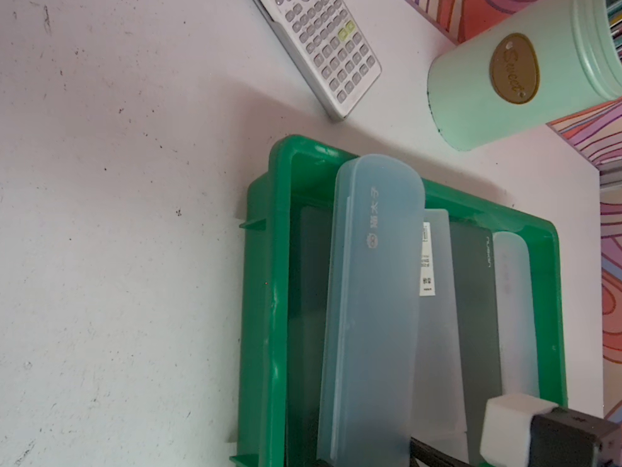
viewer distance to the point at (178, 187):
281 millimeters
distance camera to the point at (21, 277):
212 millimeters
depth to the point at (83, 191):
240 millimeters
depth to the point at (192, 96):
300 millimeters
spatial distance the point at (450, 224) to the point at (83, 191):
311 millimeters
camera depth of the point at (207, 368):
275 millimeters
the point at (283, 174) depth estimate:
267 millimeters
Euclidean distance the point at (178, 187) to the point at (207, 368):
117 millimeters
